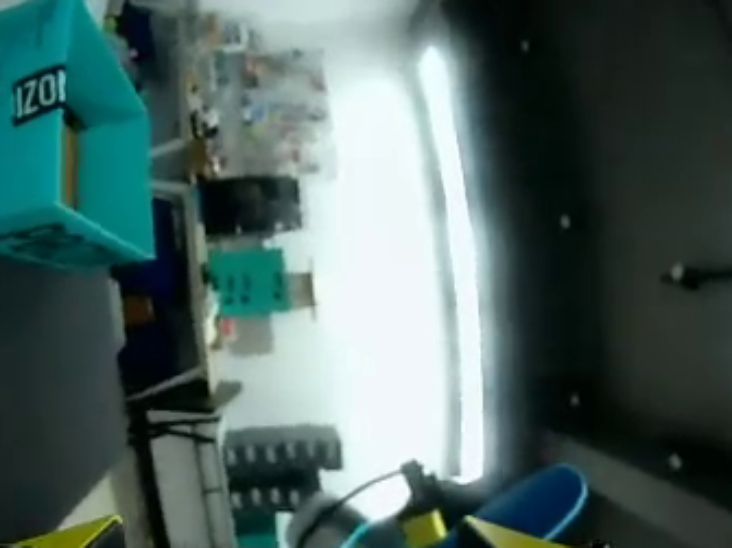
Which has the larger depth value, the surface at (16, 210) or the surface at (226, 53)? the surface at (226, 53)
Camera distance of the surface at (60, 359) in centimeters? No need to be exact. 60 cm
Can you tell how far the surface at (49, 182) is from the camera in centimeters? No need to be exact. 35 cm
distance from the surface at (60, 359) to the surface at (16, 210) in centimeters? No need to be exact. 36 cm
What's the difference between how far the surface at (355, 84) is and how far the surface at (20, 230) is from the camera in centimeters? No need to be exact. 315 cm
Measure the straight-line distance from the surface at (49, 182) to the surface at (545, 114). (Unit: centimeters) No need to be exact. 353 cm
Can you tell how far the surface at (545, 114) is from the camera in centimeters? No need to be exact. 323 cm
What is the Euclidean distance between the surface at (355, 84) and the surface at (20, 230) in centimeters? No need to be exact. 350 cm
